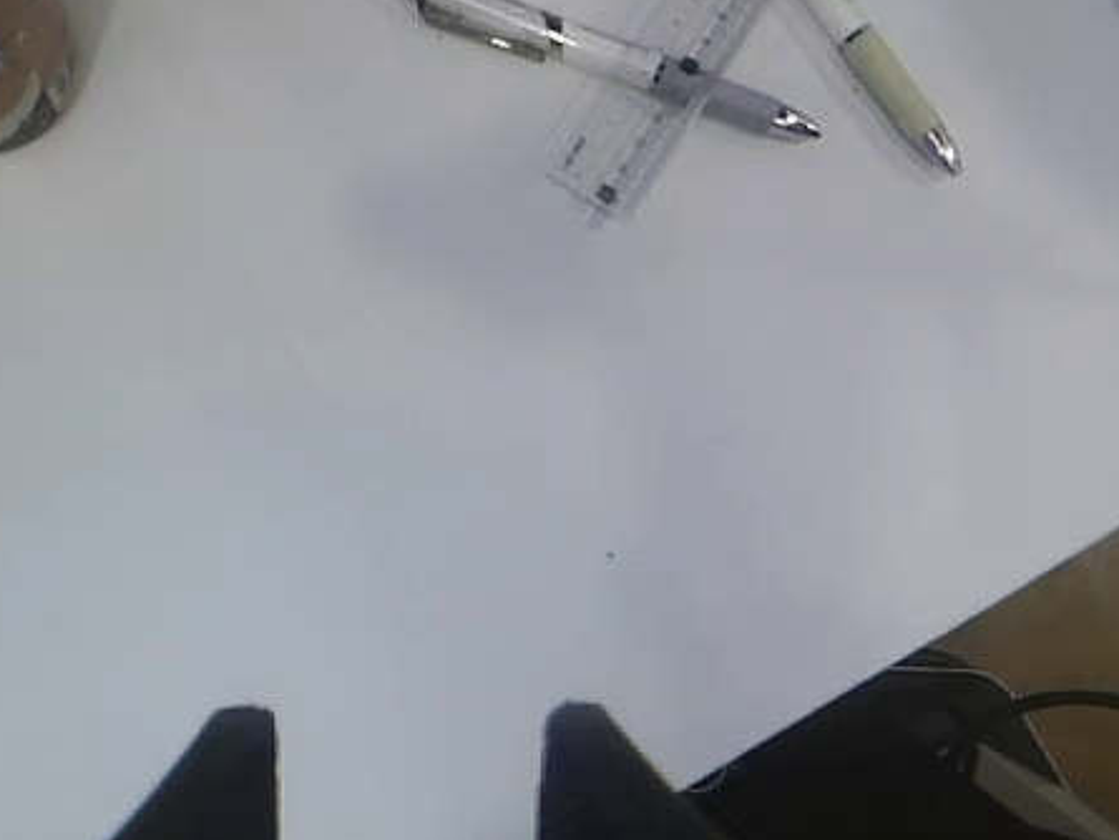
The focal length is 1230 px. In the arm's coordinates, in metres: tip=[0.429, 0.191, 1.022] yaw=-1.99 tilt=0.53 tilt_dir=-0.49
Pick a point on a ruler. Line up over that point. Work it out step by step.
Ruler: at (622, 134)
Where the gripper would land: (364, 707)
Gap right in the image ≈ 0.081 m
Gap up in the image ≈ 0.180 m
Image right, in the arm's axes = (cos(yaw), sin(yaw)) = (cos(-1.99), sin(-1.99)) = (-0.407, -0.913)
Image up, in the arm's axes = (-sin(yaw), cos(yaw)) = (0.913, -0.407)
Move = gap right × image right + gap up × image up = 0.081 × (-0.407, -0.913) + 0.180 × (0.913, -0.407) = (0.131, -0.147) m
Goal = tip + move = (0.429, 0.191) + (0.131, -0.147) = (0.560, 0.044) m
Distance to move = √(0.131² + (-0.147)²) = 0.197 m
Lined up to begin with (within 0.02 m)? 0.197 ≥ 0.02, so no
